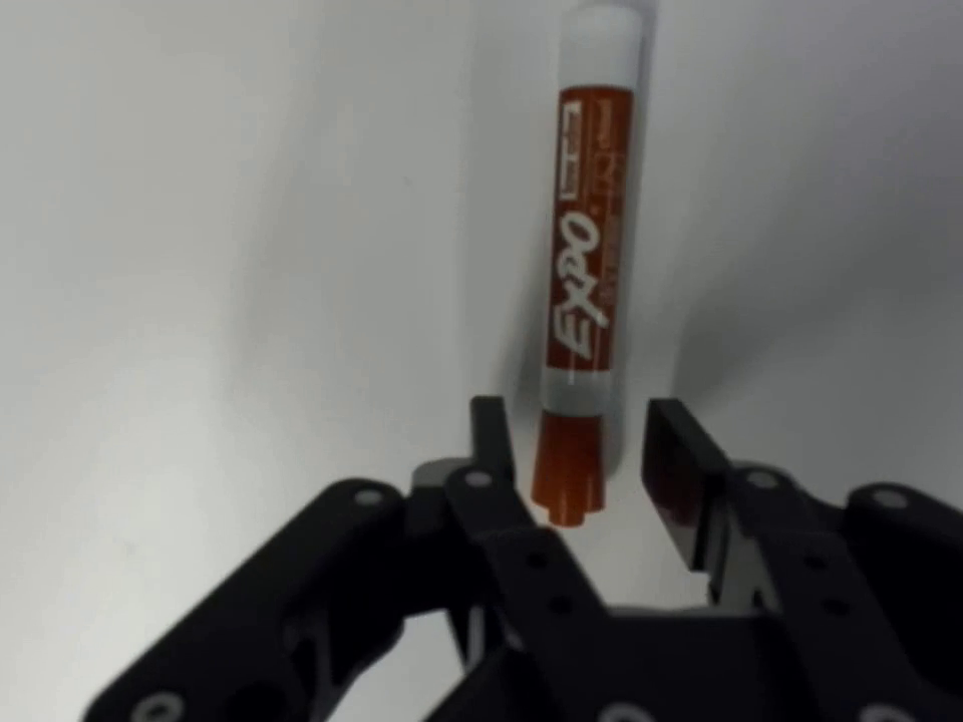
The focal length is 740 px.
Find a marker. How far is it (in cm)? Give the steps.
Pixel: (600, 46)
Edge pixels: (552, 262), (618, 268)
Size in the image = √((618 - 552)² + (268 - 262)²) = 66 px
True size ≈ 1.6 cm
Distance = focal length × true size / size in the image = 740 × 1.6 / 66 = 17.9 cm
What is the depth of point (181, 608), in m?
0.209
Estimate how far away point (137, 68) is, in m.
0.187
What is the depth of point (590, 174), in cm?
17.7
